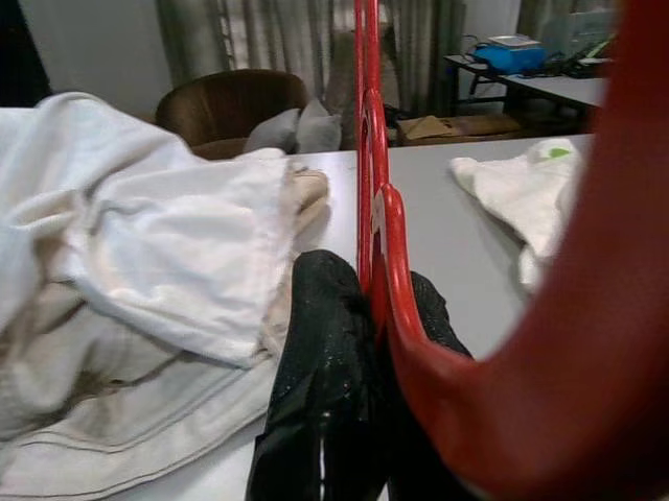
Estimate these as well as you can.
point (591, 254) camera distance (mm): 53
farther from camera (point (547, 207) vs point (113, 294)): point (547, 207)
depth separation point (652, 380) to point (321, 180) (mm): 473
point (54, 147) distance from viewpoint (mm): 246
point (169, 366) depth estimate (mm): 243
